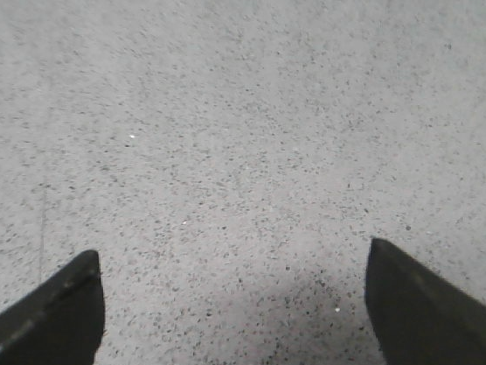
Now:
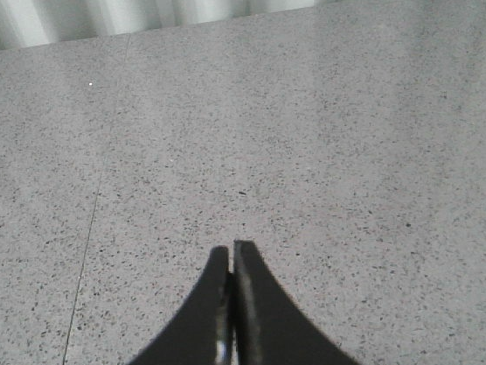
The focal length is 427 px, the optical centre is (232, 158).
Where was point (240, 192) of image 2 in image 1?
[218, 183]
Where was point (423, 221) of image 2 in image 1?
[424, 223]
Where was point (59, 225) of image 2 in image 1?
[2, 231]
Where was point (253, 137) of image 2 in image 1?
[229, 104]
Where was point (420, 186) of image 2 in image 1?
[421, 175]
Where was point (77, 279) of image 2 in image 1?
hidden
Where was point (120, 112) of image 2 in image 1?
[62, 63]
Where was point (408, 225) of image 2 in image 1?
[408, 227]
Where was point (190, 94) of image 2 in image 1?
[149, 38]
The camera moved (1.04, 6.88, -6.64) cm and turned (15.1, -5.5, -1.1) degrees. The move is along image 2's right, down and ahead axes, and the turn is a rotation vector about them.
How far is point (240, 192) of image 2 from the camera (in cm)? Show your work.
In image 1: (218, 183)
Lens distortion: small
Corrected for the turn = (218, 183) rotated by (-15.1, 5.5, 1.1) degrees = (258, 301)
Parallax in y = 301 - 192 = 109 px
Pixels from centre = 301 - 158 = 143 px
Depth = (focal length × move down - pixels from centre × move ahead) / parallax = (427 × 6.88 - 143 × (-6.64)) / 109 = (2937.76 - (-949.52)) / 109 = 3887.28 / 109 = 35.7 cm
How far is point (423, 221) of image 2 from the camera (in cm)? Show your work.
In image 1: (424, 223)
Lens distortion: small
Corrected for the turn = (424, 223) rotated by (-15.1, 5.5, 1.1) degrees = (492, 358)
Parallax in y = 358 - 221 = 137 px
Pixels from centre = 358 - 158 = 200 px
Depth = (focal length × move down - pixels from centre × move ahead) / parallax = (427 × 6.88 - 200 × (-6.64)) / 137 = (2937.76 - (-1328)) / 137 = 4265.76 / 137 = 31.1 cm
